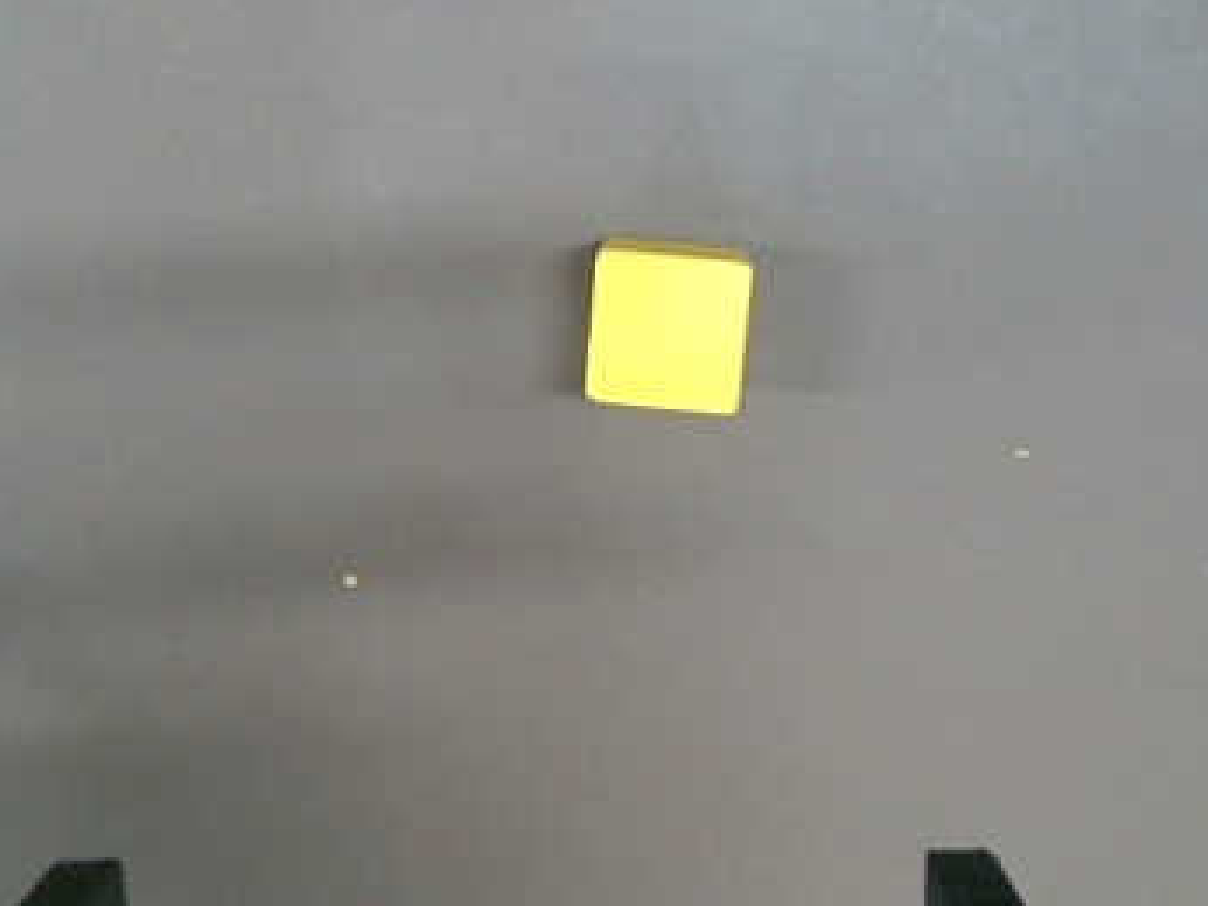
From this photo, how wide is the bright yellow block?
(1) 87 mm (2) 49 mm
2

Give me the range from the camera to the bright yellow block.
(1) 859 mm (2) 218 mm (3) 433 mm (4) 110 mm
3

